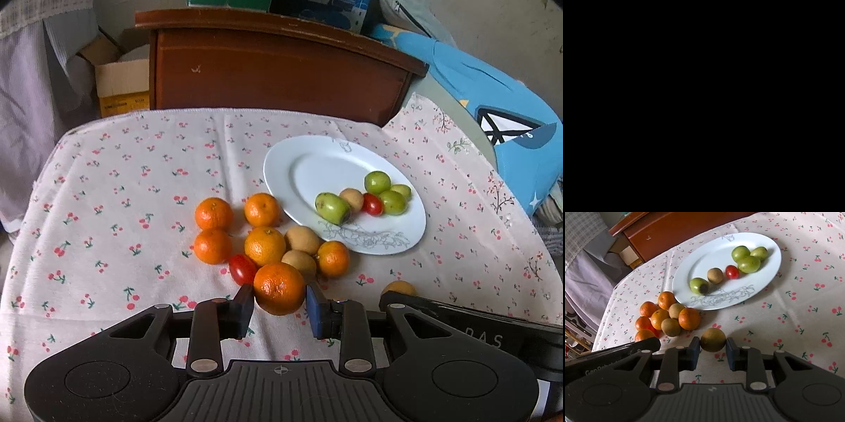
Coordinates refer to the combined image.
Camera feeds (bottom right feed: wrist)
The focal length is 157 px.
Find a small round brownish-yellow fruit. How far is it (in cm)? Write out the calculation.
Location: (713, 339)
Edge pixels: (710, 352), (716, 328)
Span in the image = sqrt((716 - 710)**2 + (352 - 328)**2) = 25 px
Physical span ~ 2.3 cm
Depth = focal length * physical span / span in the image = 157 * 2.3 / 25 = 14.4 cm
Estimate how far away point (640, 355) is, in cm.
8.2
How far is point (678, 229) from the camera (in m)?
0.397
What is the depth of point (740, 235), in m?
0.308
